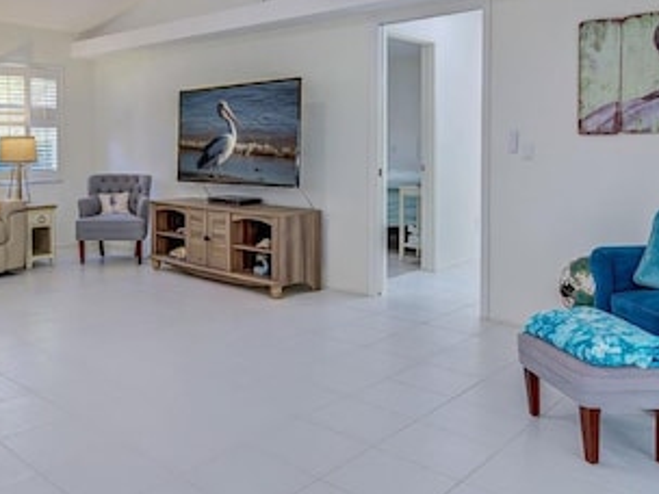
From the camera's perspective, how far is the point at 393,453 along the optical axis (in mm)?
2530

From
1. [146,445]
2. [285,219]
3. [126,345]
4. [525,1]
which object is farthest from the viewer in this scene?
[285,219]

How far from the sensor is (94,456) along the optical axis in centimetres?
228

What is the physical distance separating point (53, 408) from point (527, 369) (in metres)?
2.06

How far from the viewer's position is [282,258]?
4978mm

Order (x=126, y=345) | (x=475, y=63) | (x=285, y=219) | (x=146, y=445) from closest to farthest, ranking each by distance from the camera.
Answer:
(x=146, y=445) < (x=126, y=345) < (x=285, y=219) < (x=475, y=63)

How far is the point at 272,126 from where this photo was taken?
5.23 m

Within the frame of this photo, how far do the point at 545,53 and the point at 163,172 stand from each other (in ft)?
12.6

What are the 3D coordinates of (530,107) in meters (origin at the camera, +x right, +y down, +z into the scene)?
(1.21, -0.90, 4.28)

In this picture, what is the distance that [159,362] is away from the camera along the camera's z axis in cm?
332

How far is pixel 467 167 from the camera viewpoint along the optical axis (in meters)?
6.53

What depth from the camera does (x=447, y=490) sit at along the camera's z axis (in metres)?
2.30

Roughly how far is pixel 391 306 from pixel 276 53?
240 centimetres

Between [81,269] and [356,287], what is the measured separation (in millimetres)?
2620

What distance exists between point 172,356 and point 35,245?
124 inches

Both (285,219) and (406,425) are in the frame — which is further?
(285,219)

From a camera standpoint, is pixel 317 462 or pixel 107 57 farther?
pixel 107 57

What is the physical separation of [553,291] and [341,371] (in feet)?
5.44

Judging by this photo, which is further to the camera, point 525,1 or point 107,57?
point 107,57

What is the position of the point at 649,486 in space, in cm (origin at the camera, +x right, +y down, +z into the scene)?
(104, 80, 250)

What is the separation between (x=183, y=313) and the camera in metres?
4.39

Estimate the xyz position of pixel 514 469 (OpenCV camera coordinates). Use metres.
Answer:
(0.62, 0.78, 2.51)

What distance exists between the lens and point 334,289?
5369 mm
